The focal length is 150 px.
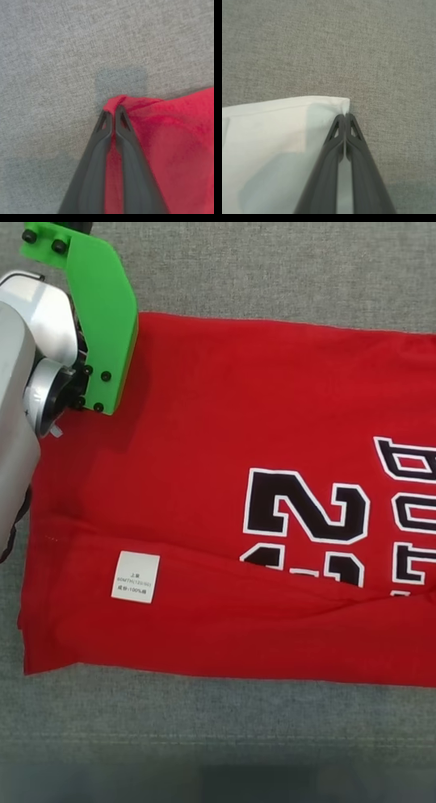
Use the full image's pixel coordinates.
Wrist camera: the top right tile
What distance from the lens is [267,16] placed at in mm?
112

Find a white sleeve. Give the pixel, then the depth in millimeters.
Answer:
[253, 133], 96 millimeters

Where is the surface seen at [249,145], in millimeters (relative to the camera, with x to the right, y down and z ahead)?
(-50, 25, 95)

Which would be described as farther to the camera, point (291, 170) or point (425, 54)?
point (425, 54)

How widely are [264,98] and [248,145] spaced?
0.103 ft

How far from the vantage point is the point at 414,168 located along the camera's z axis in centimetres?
10.5

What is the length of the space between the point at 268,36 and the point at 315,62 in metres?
0.039

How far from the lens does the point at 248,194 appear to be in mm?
92

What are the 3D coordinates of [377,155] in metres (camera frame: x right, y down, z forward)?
(0.035, 0.035, 0.104)

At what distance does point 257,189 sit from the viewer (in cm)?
9.2

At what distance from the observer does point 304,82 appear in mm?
105

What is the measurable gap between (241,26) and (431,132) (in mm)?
165

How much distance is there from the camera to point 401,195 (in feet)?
0.335

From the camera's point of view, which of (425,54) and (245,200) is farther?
(425,54)

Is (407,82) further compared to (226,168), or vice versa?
(407,82)

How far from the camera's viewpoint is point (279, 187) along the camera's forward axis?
0.093m

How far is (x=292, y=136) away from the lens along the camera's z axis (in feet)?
0.320

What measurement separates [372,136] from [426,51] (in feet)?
0.291
